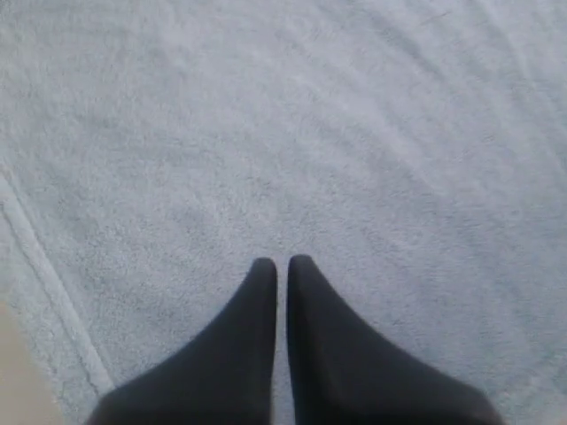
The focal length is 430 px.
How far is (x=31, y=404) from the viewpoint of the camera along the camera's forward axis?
18.0cm

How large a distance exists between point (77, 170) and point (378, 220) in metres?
0.135

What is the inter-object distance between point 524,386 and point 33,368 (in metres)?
0.209

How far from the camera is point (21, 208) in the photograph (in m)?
0.188

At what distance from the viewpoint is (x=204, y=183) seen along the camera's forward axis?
195 millimetres

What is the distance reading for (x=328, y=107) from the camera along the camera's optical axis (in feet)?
0.663

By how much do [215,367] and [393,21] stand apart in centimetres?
19.1

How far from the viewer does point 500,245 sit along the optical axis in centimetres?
20.0

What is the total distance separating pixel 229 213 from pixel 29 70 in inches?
4.31

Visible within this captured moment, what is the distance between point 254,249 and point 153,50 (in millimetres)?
102

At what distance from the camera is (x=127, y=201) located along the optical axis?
0.628 ft

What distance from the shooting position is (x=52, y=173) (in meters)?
0.191

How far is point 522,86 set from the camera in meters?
0.209

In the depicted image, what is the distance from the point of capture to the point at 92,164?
19.3cm

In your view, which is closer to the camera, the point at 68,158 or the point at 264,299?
the point at 264,299

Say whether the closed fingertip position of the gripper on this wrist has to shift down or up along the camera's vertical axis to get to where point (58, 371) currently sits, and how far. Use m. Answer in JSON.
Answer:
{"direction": "down", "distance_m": 0.042}

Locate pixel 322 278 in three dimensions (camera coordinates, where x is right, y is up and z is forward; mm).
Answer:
(10, -20, 102)

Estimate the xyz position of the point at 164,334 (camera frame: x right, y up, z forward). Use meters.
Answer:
(-0.049, -0.060, 0.185)

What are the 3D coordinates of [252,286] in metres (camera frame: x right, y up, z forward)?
(-0.006, -0.021, 0.096)

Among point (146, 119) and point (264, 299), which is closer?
point (264, 299)

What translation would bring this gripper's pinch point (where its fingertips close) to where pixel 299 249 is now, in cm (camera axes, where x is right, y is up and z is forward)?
(0.6, 0.7, 7.4)

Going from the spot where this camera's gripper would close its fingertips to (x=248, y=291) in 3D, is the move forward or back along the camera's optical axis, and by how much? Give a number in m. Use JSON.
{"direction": "back", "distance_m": 0.026}

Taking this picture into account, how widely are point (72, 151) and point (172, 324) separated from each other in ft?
0.285

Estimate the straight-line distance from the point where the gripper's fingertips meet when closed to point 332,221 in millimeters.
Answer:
82
